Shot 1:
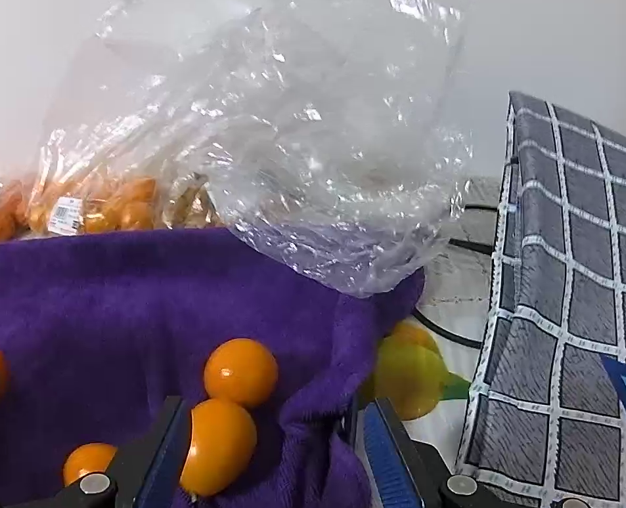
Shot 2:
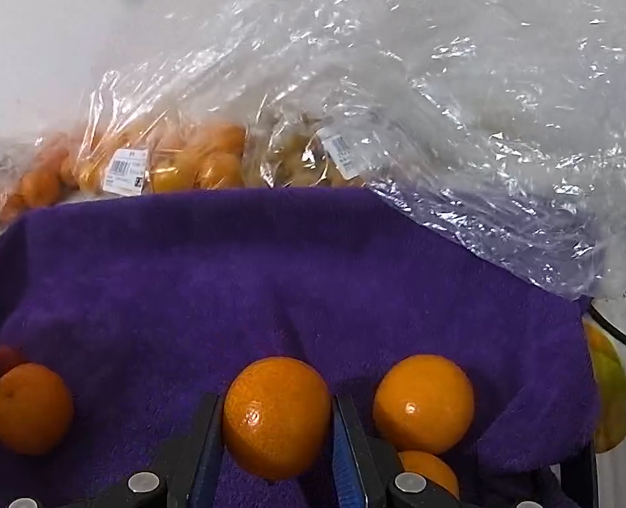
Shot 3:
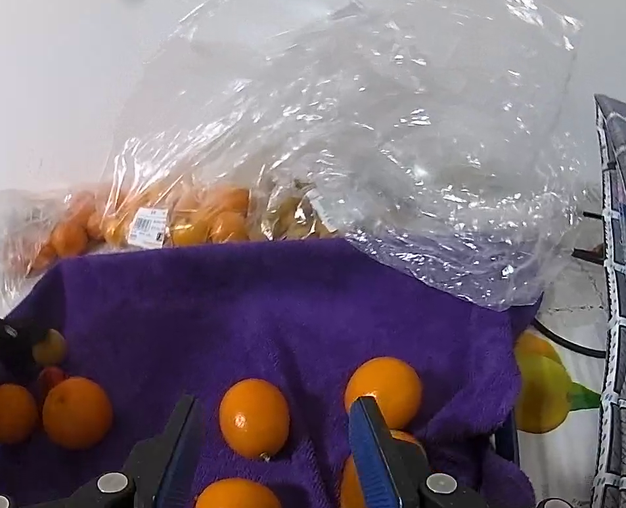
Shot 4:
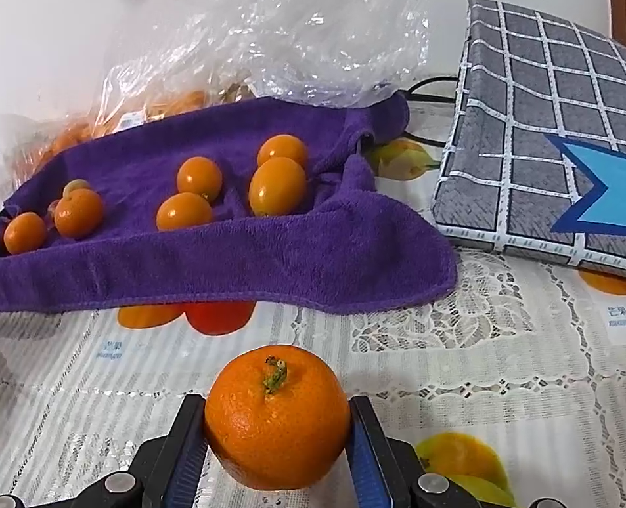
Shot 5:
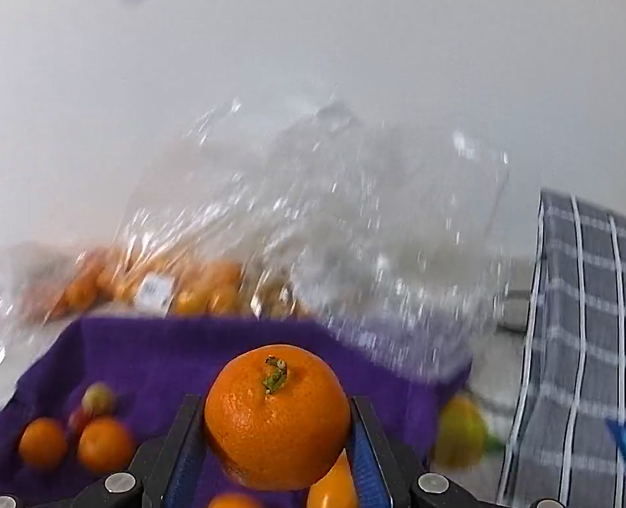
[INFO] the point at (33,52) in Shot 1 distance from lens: 34.8 cm
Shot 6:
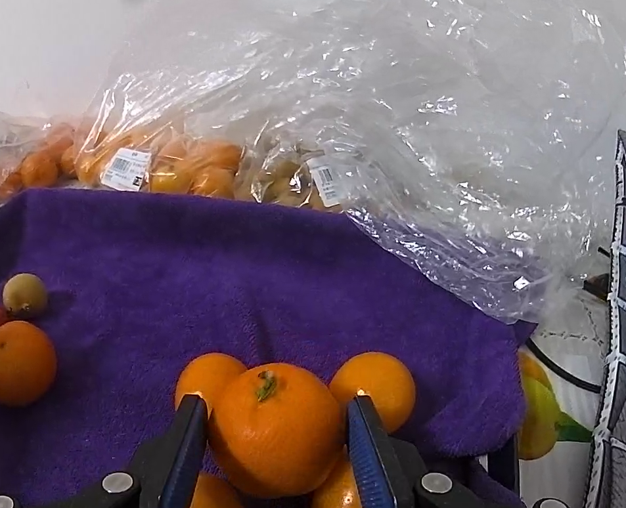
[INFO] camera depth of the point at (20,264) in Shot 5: 38.8 cm
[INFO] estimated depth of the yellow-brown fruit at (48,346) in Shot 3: 22.0 cm
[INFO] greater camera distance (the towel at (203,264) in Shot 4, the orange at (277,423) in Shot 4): the towel
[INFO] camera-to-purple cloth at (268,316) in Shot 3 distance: 24.8 cm
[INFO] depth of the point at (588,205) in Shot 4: 17.3 cm
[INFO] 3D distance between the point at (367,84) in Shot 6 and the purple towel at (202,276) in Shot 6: 16.5 cm
